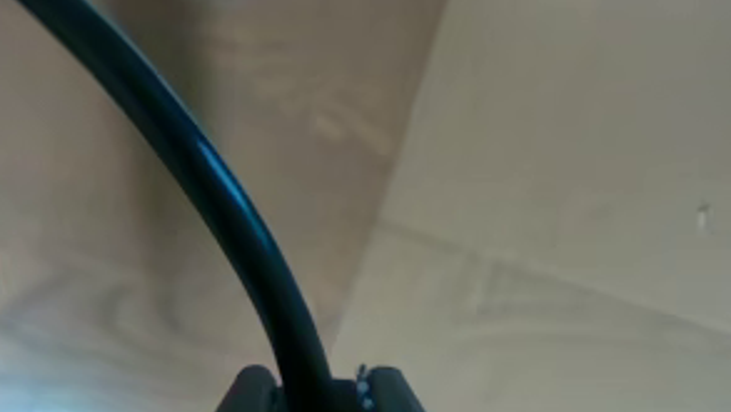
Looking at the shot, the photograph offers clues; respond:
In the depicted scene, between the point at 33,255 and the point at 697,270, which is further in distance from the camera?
the point at 697,270

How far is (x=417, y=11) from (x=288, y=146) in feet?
0.986

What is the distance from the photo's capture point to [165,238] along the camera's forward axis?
0.632 metres

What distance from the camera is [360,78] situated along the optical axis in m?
0.881

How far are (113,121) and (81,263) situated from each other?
0.100 metres

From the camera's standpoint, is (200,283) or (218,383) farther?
(218,383)

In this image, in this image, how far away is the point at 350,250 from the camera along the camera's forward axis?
0.998m

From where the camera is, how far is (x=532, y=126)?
988mm

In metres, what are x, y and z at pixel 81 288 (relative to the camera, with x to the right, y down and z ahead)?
(-0.196, 0.056, 0.556)

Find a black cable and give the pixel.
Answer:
(143, 103)

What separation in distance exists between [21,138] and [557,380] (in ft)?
2.195

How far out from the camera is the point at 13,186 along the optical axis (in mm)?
471

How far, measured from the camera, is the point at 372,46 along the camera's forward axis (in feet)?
2.901

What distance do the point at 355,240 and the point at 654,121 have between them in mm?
376

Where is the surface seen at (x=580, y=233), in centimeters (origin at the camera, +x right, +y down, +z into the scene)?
(24.4, 2.9, 95.0)

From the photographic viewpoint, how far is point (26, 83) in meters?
0.454

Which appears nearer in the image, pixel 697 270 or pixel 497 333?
pixel 697 270

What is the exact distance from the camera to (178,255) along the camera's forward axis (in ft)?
2.149
